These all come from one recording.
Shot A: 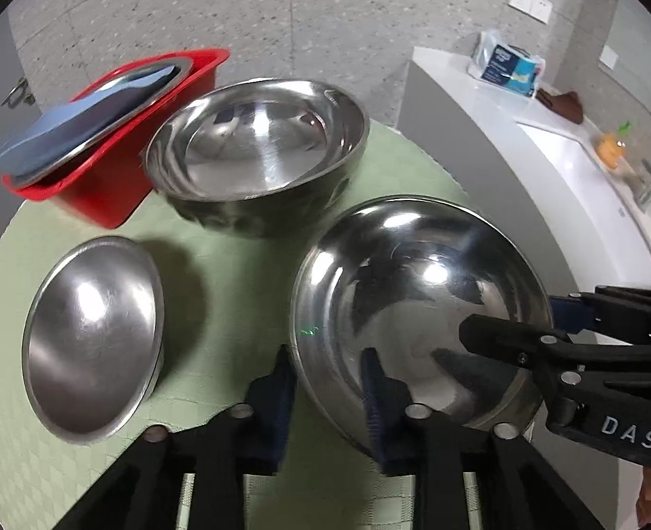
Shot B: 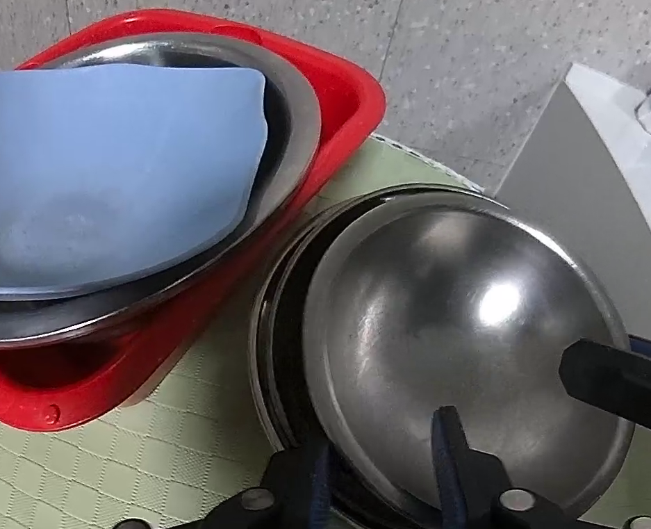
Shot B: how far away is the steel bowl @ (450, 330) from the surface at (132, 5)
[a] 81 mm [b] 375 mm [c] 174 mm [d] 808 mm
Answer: [d] 808 mm
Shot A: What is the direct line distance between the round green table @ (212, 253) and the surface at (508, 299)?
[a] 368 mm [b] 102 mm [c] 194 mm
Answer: [c] 194 mm
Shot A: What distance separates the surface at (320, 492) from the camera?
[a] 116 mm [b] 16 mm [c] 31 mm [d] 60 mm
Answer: [a] 116 mm
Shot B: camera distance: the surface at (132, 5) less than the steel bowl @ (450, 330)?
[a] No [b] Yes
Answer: [a] No
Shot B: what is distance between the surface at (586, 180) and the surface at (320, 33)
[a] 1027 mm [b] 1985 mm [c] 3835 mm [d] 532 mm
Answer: [d] 532 mm
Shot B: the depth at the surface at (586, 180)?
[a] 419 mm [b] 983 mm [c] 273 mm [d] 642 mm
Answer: [d] 642 mm
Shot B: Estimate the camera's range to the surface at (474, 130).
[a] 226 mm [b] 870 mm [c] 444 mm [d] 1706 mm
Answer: [b] 870 mm
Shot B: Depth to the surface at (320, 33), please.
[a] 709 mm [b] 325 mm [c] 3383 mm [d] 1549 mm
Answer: [a] 709 mm
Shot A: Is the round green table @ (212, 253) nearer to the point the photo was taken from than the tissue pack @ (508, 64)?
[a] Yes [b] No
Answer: [a] Yes
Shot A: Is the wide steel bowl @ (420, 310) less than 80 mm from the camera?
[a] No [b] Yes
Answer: [a] No
